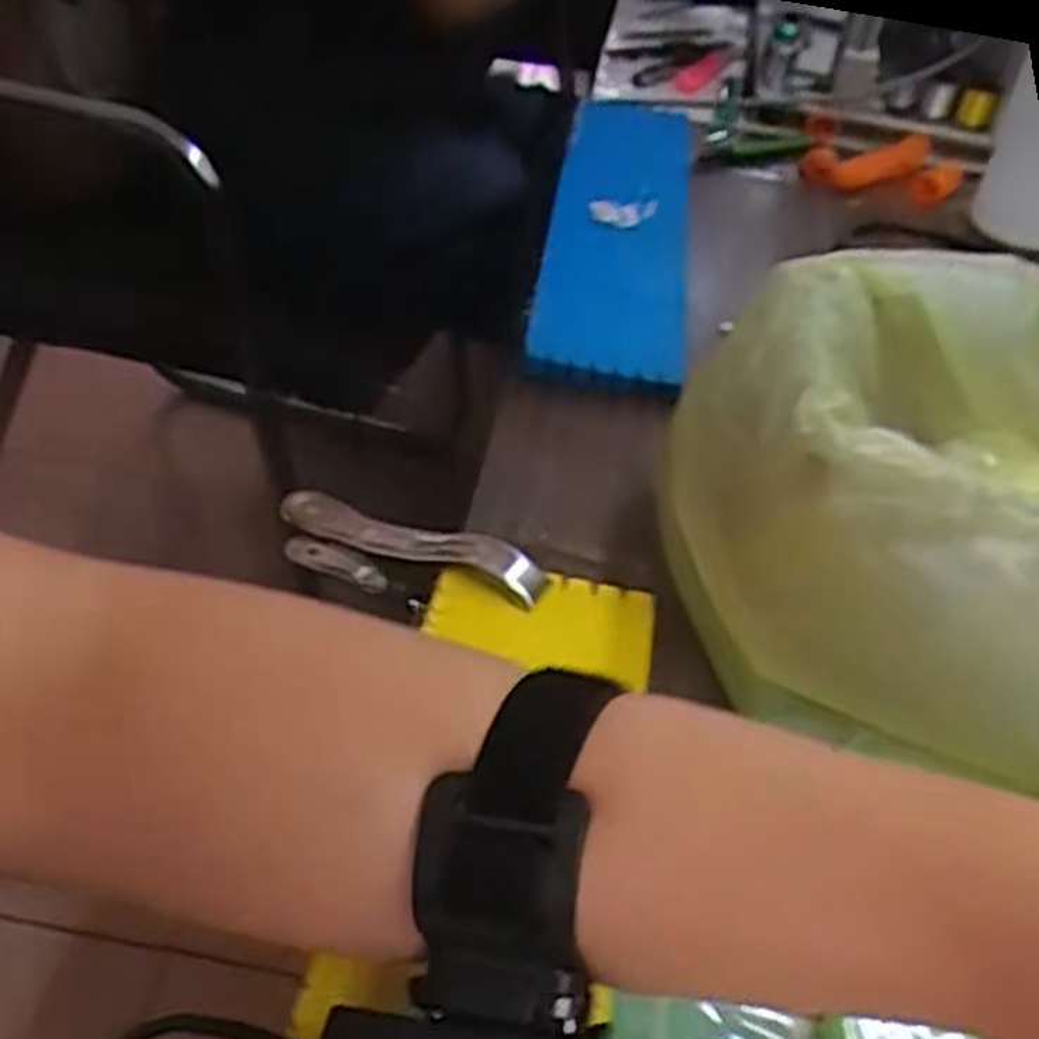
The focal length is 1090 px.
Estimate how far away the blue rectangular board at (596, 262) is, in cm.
66.5
